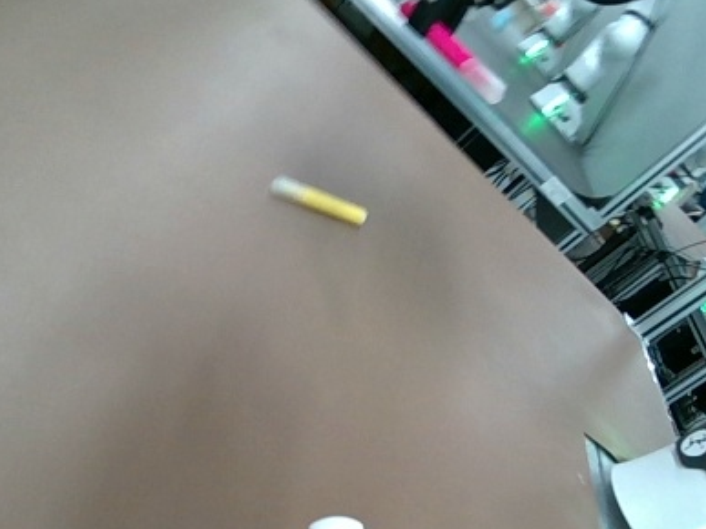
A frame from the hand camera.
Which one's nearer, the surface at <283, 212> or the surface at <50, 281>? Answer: The surface at <50, 281>
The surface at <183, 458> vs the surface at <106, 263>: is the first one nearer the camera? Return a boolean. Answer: True
